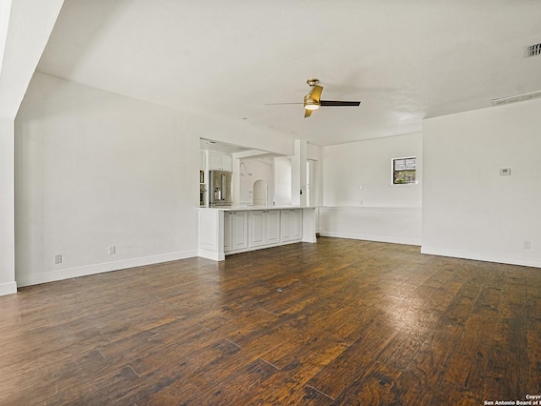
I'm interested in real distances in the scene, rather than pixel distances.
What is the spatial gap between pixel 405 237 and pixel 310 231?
2297 millimetres

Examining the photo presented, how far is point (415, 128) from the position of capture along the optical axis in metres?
6.55

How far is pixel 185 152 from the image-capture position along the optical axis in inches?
200

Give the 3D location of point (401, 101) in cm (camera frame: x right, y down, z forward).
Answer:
(210, -163, 472)

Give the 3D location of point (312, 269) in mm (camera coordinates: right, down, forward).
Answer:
(646, 1017, 4458)

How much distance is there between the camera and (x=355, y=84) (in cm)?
396

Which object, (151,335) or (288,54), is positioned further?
(288,54)

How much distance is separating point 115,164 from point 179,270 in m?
1.84

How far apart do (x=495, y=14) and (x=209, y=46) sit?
8.48 ft

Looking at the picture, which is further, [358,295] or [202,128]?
[202,128]

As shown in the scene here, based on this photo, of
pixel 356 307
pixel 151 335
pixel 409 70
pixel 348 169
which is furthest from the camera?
pixel 348 169

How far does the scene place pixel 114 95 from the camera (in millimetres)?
4220

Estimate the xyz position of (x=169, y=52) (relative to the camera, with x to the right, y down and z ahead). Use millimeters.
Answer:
(-1100, -1623, 3085)

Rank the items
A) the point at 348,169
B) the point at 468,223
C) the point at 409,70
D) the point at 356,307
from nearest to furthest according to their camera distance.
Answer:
1. the point at 356,307
2. the point at 409,70
3. the point at 468,223
4. the point at 348,169

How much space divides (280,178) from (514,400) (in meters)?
9.02

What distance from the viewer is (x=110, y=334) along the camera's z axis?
2.25m

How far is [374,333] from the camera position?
2322 mm

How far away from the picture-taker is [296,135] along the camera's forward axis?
708 centimetres

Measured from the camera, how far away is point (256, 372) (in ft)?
5.81

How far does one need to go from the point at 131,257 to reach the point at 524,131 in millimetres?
6575

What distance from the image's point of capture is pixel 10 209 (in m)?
3.19

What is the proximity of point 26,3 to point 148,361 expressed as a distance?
86.1 inches

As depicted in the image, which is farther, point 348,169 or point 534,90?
point 348,169
